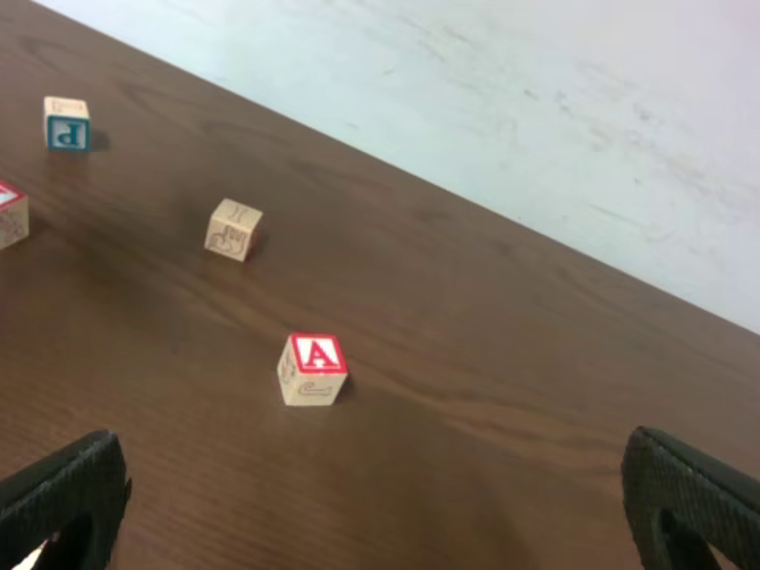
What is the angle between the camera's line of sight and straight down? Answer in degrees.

55

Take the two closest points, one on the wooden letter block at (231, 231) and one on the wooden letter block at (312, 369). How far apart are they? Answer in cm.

9.6

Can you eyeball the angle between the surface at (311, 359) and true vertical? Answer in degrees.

89

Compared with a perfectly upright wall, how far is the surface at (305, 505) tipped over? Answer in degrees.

90

